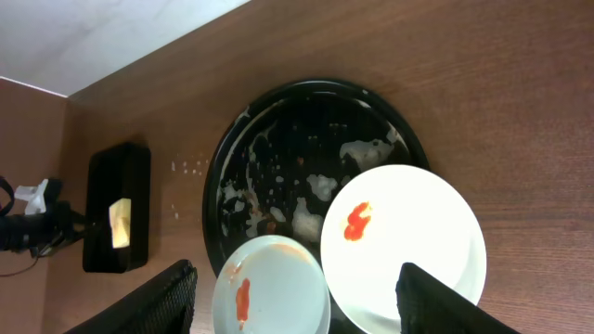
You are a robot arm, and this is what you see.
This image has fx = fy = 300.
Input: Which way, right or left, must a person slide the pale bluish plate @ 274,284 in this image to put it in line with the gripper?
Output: right
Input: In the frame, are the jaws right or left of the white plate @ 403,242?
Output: left
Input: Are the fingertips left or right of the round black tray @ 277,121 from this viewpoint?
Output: right
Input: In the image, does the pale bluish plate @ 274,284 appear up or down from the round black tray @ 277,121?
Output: down
